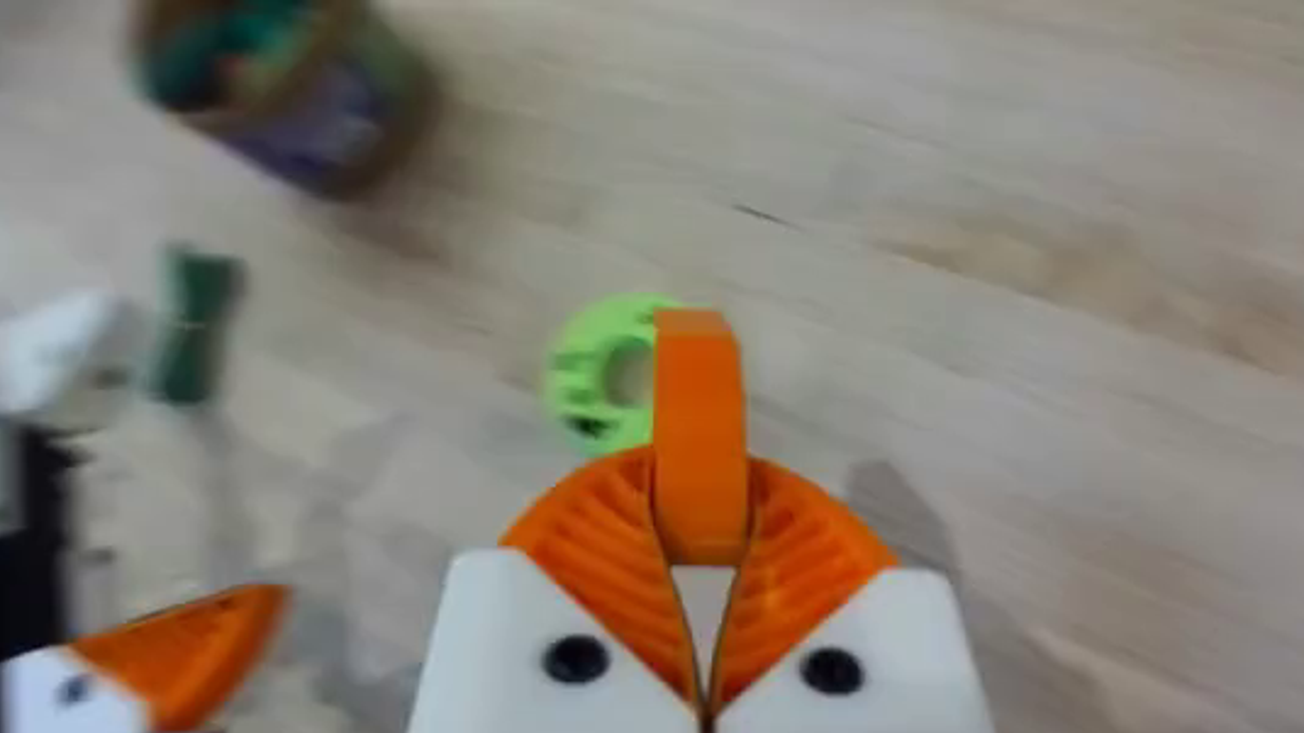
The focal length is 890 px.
Prompt: So how long's the green vegetable at pixel (193,322) in cm? Number only.
Response: 10.2

Prompt: what depth is the green vegetable at pixel (193,322) at
Use cm. Number only.
Response: 57.2

